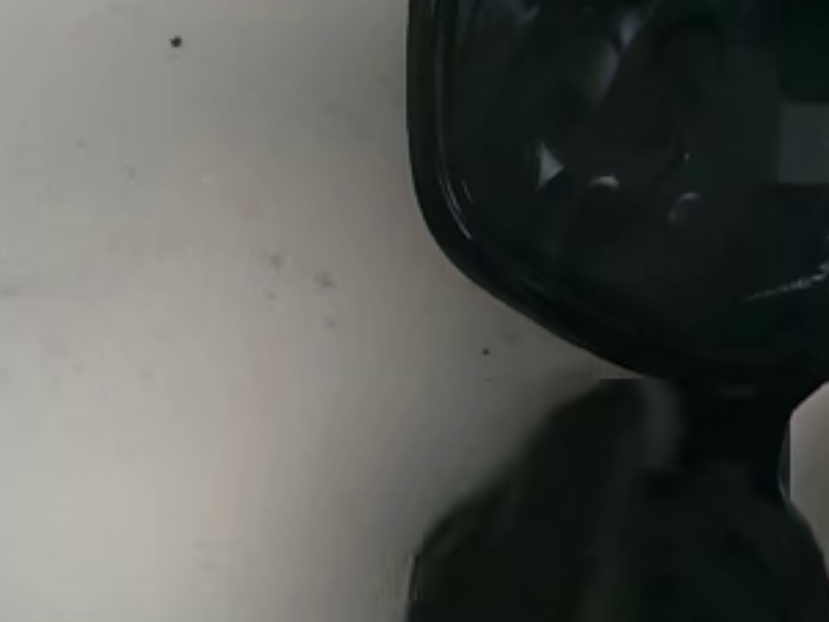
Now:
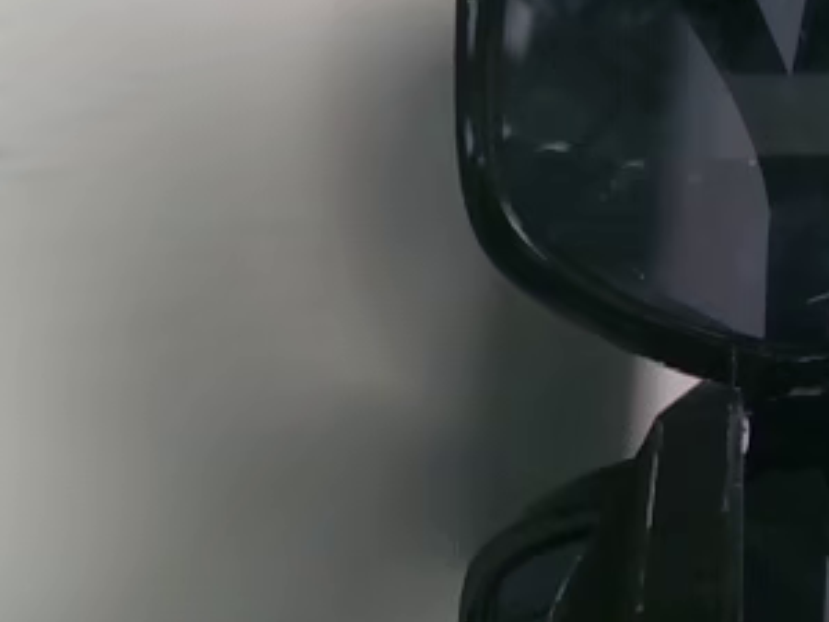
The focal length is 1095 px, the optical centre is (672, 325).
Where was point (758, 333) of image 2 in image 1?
moved
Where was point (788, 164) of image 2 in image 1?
moved
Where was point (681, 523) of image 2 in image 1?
on the gripper
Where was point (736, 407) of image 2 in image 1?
on the gripper
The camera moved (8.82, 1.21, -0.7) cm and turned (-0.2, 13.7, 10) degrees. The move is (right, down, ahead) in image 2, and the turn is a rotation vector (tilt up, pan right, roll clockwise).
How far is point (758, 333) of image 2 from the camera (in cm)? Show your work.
Same point in image 1: it moved, so can't triangulate
Depth by eye ≈ 12.1 cm
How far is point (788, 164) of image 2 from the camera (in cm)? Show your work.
Same point in image 1: it moved, so can't triangulate
Depth by eye ≈ 11.5 cm
